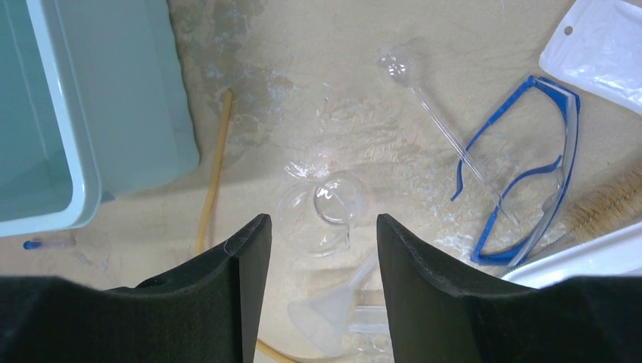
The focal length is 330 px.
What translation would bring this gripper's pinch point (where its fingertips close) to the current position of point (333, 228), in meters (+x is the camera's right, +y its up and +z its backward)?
(0.008, -0.024, -0.166)

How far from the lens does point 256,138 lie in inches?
12.82

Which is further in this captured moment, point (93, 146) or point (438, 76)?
point (438, 76)

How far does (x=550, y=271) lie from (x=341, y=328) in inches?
7.58

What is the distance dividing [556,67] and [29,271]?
0.68 meters

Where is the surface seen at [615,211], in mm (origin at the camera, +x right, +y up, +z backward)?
(210, -18, -237)

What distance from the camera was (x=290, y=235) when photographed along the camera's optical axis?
1.087 feet

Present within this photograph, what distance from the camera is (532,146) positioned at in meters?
0.25

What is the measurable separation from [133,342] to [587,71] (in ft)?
0.99

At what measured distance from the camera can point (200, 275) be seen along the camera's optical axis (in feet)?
0.26

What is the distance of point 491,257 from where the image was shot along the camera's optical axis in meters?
0.27

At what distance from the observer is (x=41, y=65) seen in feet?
1.22

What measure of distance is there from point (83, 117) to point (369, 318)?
0.28 metres

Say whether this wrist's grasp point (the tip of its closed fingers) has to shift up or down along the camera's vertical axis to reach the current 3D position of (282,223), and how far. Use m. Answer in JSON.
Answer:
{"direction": "down", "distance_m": 0.022}

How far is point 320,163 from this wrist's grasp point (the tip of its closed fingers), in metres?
0.16

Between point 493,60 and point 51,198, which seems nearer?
point 493,60

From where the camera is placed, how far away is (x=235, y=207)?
34.6 cm

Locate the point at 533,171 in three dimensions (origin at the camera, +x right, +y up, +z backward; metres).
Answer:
(0.161, 0.012, -0.255)

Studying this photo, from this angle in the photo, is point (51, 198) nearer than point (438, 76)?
No

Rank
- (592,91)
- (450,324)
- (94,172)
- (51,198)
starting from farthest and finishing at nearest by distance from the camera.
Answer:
(51,198) → (592,91) → (94,172) → (450,324)

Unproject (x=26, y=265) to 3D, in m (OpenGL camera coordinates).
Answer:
(-0.440, -0.114, -0.475)

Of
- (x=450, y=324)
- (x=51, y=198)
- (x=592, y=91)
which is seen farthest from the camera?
(x=51, y=198)

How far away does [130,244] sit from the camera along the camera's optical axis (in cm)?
40.3

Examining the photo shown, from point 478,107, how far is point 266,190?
0.679 ft

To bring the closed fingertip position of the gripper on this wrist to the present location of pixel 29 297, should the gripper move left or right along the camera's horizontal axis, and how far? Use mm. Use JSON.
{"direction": "left", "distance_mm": 29}

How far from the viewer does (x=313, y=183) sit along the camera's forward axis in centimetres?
31.5

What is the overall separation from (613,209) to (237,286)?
0.28 metres
